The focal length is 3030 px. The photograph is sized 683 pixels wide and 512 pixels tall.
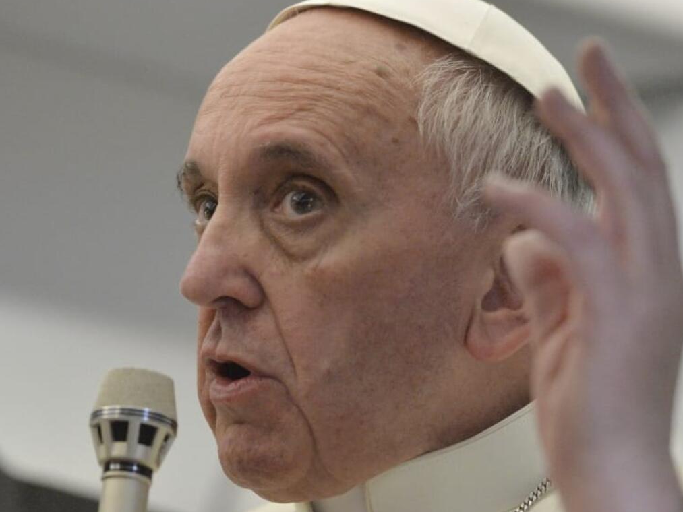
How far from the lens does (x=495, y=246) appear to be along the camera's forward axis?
4.64 metres

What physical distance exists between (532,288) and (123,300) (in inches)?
242

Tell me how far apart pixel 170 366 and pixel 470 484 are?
14.6 ft

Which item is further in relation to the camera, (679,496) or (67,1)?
(67,1)

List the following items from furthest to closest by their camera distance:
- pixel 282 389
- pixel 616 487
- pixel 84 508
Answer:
pixel 84 508
pixel 282 389
pixel 616 487

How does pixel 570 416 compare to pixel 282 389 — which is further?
pixel 282 389

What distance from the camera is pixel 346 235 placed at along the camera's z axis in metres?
4.51

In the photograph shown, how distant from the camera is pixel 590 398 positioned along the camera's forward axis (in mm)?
2866

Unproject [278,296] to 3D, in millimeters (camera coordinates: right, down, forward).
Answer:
(-92, 60, 4438)

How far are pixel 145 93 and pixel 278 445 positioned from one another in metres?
4.94

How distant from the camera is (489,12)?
16.8 ft

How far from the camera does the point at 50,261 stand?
9005mm

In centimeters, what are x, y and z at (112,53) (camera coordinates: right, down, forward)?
(-70, -62, 927)

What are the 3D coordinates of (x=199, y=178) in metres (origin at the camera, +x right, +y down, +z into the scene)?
(-0.23, -0.12, 4.79)

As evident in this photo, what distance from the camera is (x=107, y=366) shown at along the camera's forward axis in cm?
895

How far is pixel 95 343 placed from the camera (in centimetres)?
901

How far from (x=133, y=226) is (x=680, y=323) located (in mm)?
6239

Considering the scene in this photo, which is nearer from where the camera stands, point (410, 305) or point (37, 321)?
point (410, 305)

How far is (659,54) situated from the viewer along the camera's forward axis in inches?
349

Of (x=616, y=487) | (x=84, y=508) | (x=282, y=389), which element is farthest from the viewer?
(x=84, y=508)

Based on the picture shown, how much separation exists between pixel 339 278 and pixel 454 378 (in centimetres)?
26

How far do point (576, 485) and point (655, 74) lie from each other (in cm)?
620

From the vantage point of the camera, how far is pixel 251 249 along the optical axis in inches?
177
